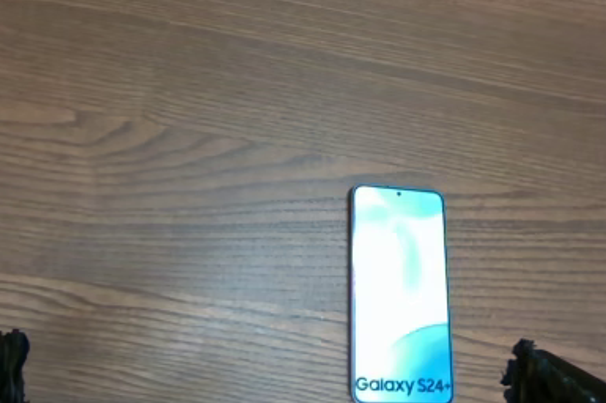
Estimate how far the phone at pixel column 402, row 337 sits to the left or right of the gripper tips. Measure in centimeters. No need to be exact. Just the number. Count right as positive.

+9

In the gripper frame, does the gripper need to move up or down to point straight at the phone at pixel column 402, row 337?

down

